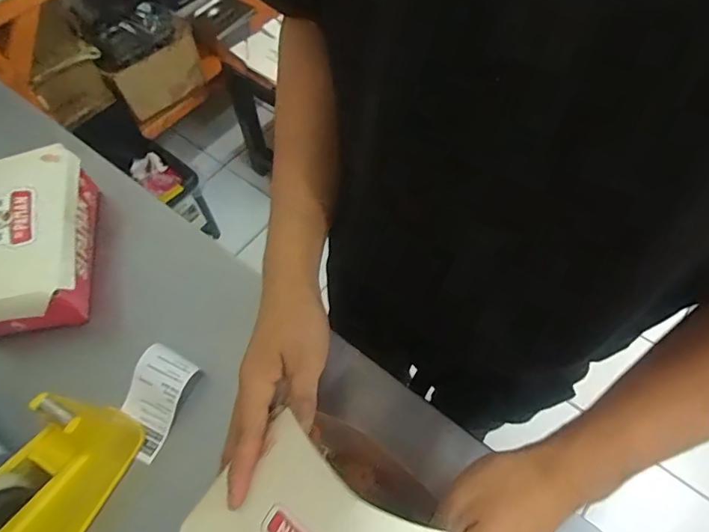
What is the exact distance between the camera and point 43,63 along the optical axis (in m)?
1.12

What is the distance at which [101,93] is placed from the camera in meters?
1.36

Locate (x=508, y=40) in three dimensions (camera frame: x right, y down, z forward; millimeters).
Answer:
(172, -250, 517)

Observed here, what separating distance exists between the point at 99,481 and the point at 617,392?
16.40 inches

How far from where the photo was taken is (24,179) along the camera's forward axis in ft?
1.64

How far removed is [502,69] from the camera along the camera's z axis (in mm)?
532

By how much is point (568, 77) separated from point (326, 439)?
465 mm

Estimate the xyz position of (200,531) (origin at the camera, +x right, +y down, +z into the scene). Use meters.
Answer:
(-0.109, 0.191, 0.338)

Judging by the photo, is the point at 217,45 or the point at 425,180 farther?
the point at 217,45

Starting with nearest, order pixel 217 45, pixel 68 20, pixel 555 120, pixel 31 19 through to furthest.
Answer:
1. pixel 555 120
2. pixel 31 19
3. pixel 68 20
4. pixel 217 45

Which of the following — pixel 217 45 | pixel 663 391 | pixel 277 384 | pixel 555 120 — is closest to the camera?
pixel 663 391

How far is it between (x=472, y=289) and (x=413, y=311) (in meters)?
0.08

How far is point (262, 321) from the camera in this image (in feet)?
1.22

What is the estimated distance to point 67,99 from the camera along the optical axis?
4.113ft

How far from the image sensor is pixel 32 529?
0.36m

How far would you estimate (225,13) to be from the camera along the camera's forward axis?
1.53 meters

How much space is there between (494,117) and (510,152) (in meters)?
0.04

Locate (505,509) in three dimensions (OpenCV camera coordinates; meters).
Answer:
(0.097, 0.155, 0.293)

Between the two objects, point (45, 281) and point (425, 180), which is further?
point (425, 180)

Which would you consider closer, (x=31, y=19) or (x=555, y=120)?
(x=555, y=120)

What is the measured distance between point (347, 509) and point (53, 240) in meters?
0.39

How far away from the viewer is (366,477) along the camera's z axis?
1.234ft

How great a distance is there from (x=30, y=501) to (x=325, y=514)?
232 mm
